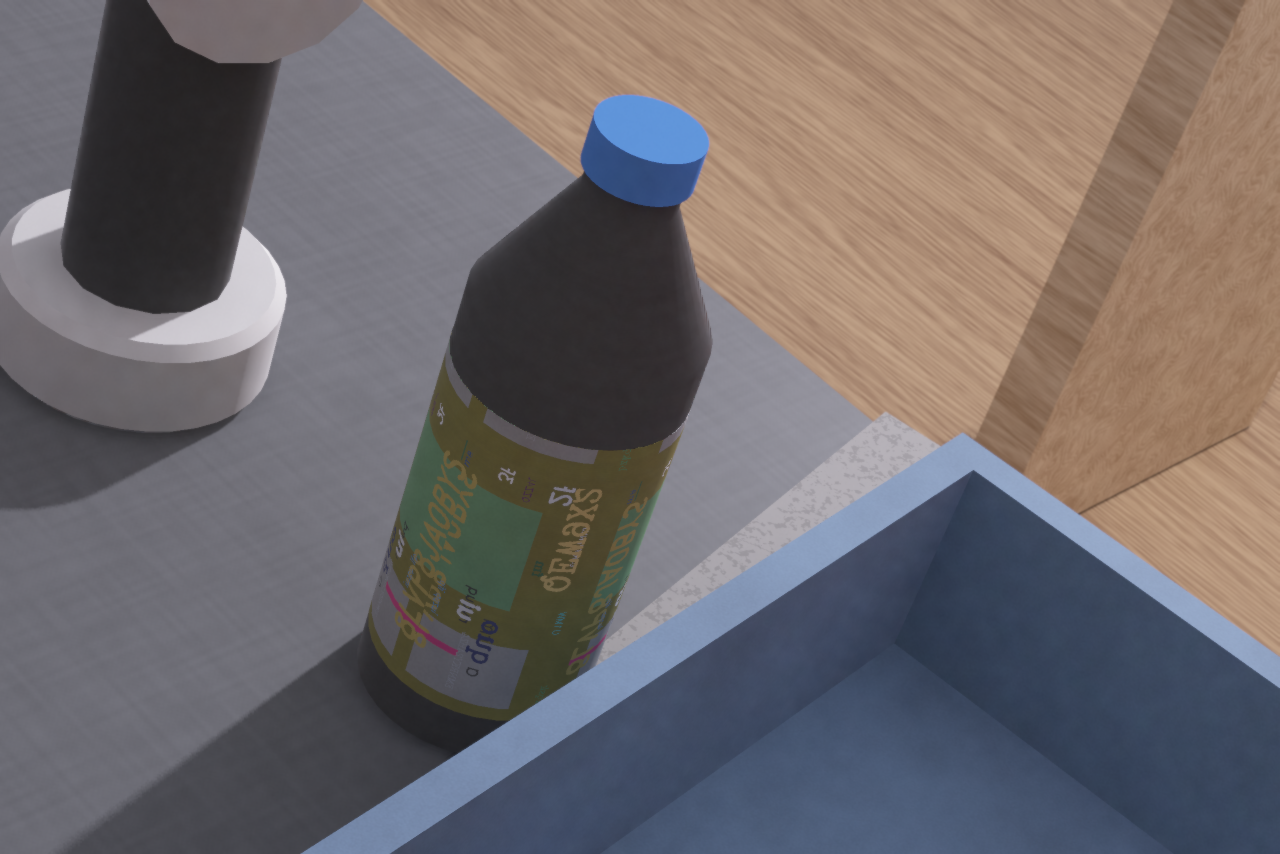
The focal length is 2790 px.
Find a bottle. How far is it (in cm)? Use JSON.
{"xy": [545, 439], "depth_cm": 71.5}
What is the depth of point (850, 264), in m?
2.455
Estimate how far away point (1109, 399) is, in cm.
214.3
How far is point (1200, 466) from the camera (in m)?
2.360
